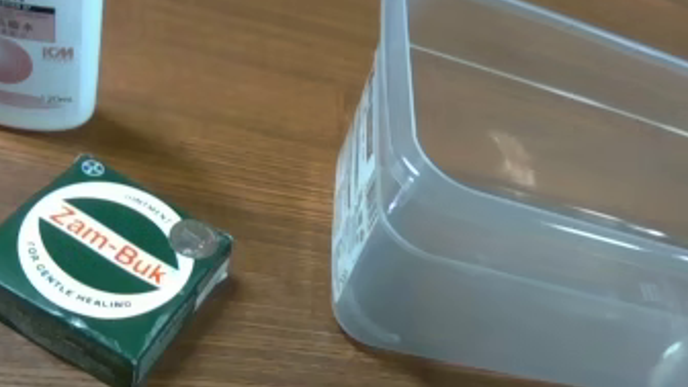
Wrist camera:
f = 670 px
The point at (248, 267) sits 27.2 cm from the camera.
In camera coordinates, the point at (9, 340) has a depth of 22.1 cm.
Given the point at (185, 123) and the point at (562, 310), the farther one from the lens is the point at (185, 123).
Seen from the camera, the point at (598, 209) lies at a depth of 37.6 cm.
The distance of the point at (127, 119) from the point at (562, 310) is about 20.4 cm.
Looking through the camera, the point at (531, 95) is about 31.0 cm away.
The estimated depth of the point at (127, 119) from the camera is 30.6 cm.
